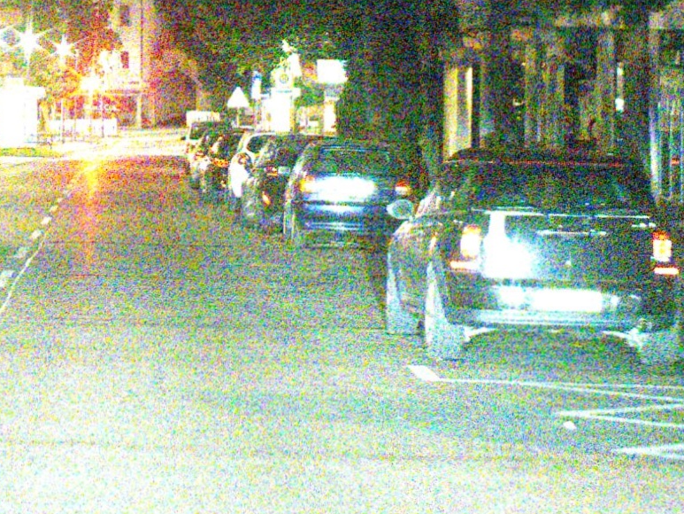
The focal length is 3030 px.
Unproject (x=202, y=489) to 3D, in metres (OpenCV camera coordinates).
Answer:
(-0.59, 0.98, 12.85)

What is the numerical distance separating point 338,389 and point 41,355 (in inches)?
117

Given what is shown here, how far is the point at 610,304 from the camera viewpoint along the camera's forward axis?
20.1 m

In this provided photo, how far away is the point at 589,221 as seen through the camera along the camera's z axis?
20.2 metres

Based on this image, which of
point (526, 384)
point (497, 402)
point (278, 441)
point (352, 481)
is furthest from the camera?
point (526, 384)

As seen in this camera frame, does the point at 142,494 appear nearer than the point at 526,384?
Yes

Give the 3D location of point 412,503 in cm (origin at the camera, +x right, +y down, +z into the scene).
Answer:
(29, 101, 1257)

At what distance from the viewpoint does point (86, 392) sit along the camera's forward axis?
17555 millimetres

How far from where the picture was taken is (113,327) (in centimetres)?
2348

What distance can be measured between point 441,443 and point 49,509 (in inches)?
142

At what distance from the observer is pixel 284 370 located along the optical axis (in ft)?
63.7

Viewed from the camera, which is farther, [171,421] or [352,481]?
[171,421]

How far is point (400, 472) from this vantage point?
1374 centimetres

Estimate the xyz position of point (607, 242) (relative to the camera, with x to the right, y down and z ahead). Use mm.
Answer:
(1757, -99, 20260)

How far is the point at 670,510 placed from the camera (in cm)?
1259

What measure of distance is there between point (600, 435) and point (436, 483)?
2.74 metres

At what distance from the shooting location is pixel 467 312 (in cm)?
2030

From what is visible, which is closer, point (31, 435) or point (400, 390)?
point (31, 435)

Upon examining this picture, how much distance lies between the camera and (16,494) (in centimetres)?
1253

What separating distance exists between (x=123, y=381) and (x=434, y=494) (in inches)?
225

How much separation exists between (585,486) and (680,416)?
12.9ft

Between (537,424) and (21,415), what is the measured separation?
2.79 metres

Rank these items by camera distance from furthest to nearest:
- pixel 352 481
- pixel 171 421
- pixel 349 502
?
pixel 171 421
pixel 352 481
pixel 349 502
